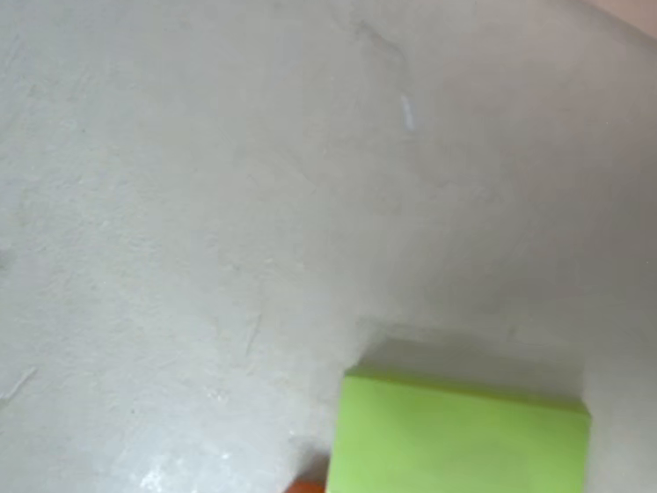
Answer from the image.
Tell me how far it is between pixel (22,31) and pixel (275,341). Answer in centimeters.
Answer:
10.6 cm
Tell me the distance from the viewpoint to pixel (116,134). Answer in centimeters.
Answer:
17.9 cm
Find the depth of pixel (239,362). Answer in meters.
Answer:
0.170 m
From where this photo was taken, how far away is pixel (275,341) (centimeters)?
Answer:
16.7 cm
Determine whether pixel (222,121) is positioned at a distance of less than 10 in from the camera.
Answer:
yep
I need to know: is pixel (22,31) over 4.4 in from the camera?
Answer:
yep
